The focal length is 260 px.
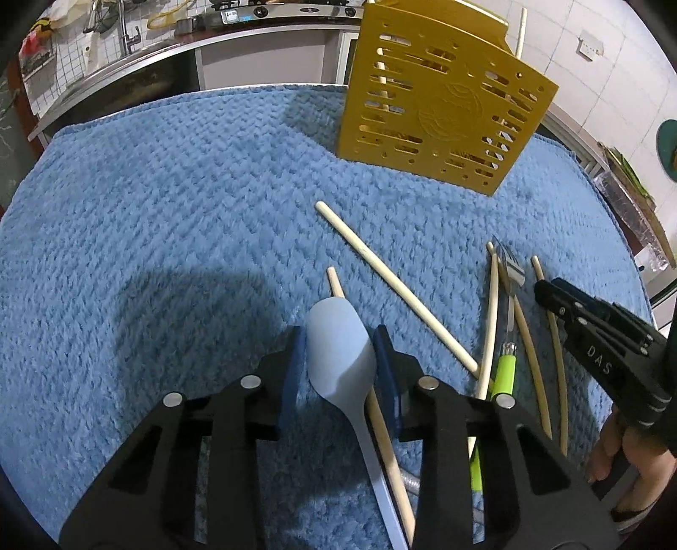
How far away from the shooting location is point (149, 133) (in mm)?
197

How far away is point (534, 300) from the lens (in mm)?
158

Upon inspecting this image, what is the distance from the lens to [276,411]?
0.064 meters

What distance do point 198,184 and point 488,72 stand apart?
222 mm

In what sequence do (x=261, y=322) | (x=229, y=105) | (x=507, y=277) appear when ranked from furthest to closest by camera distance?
(x=229, y=105)
(x=507, y=277)
(x=261, y=322)

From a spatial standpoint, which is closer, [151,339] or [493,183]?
[151,339]

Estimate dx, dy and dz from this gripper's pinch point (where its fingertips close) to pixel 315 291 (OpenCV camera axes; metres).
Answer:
(-0.012, -0.023, 0.008)

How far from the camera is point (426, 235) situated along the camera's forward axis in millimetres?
169

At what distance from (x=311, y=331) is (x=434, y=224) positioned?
0.376 feet

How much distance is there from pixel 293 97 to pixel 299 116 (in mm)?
51

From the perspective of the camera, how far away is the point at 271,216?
0.158 meters

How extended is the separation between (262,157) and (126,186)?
0.123 m

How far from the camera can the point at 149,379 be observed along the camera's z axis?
0.328 ft

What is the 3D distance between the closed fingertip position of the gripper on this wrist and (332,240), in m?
0.059

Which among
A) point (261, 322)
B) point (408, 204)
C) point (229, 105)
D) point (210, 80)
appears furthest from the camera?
point (210, 80)

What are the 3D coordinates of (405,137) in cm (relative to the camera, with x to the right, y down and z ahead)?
(5.1, -10.1, 17.6)

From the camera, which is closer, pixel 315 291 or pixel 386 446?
pixel 386 446

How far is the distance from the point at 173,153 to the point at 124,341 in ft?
0.536

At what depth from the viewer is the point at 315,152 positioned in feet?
0.650

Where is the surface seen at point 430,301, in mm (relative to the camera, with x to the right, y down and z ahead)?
(54, 19, 145)

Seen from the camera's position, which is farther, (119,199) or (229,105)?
(229,105)

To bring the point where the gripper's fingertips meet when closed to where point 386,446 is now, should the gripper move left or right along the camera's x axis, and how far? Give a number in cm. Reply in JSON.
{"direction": "right", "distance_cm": 2.2}

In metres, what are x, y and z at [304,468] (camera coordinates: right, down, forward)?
(-0.016, 0.091, 0.094)

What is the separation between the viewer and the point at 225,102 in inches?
9.20

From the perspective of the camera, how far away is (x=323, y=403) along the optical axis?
4.36 inches

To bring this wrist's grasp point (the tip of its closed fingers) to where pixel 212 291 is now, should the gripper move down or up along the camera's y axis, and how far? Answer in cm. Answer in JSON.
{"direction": "up", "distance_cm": 2.3}
